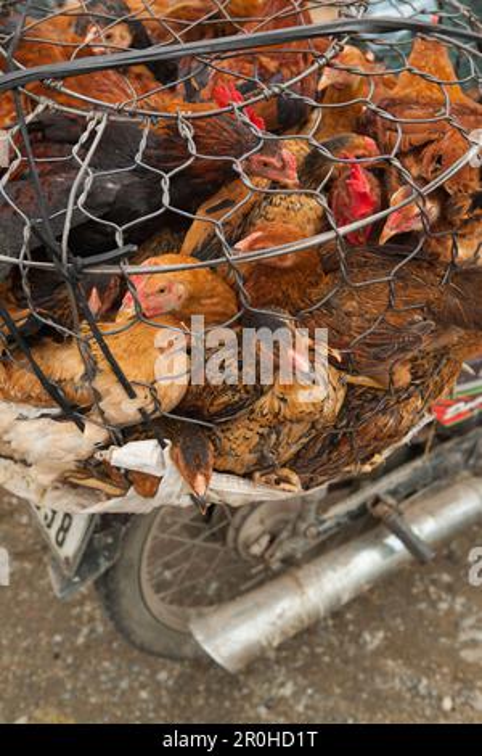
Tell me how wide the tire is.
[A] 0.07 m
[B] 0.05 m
A
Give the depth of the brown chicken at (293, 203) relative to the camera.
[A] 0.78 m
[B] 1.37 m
B
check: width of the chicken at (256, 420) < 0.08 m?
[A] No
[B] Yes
A
